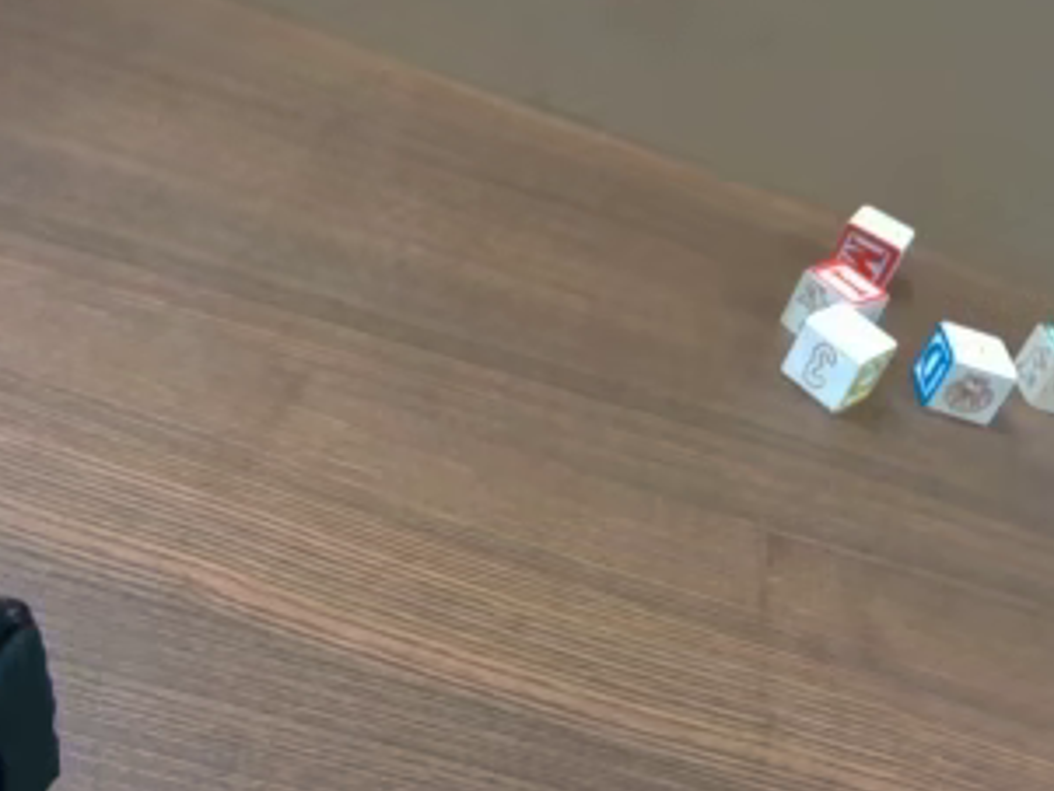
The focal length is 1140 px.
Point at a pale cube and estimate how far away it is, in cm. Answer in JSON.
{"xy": [968, 376], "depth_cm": 48.0}
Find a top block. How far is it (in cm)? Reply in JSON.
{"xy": [873, 239], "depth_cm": 55.8}
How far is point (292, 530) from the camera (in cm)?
31.7
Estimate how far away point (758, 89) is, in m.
0.608
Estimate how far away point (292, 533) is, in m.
0.316
